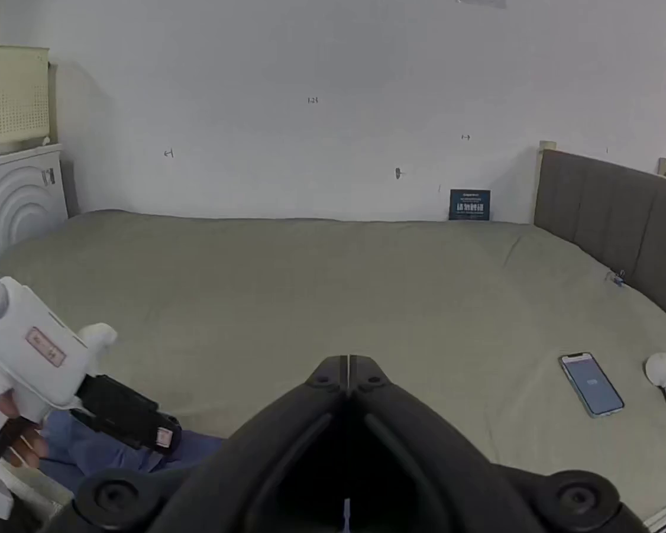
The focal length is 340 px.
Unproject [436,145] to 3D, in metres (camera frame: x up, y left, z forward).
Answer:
(0.466, -0.408, 1.216)

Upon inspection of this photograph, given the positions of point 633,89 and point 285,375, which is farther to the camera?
point 633,89

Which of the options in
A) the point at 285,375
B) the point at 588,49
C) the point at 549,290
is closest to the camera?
the point at 285,375

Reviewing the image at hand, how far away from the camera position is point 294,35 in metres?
1.067

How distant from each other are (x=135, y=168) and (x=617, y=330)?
1776mm

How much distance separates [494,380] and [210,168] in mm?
1266

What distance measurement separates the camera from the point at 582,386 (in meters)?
0.433

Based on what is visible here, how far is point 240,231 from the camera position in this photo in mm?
1169

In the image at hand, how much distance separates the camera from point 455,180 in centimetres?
126.8

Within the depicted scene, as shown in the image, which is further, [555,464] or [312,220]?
[312,220]

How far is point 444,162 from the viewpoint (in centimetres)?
124.1

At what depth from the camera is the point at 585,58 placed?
98.7 centimetres

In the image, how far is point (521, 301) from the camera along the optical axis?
67.7cm

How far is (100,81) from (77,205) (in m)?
0.646

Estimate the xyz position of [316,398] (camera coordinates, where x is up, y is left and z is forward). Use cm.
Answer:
(-3.6, 0.5, 8.9)

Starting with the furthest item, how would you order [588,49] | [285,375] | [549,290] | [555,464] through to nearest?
[588,49], [549,290], [285,375], [555,464]

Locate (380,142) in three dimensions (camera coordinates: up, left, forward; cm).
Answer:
(47.4, -18.1, 122.7)

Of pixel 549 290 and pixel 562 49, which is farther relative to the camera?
pixel 562 49

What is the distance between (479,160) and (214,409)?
125.9 cm

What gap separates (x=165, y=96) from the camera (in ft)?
3.891

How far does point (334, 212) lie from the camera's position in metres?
1.350

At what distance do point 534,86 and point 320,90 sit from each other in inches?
35.09

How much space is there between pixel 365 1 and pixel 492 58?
1.829 ft
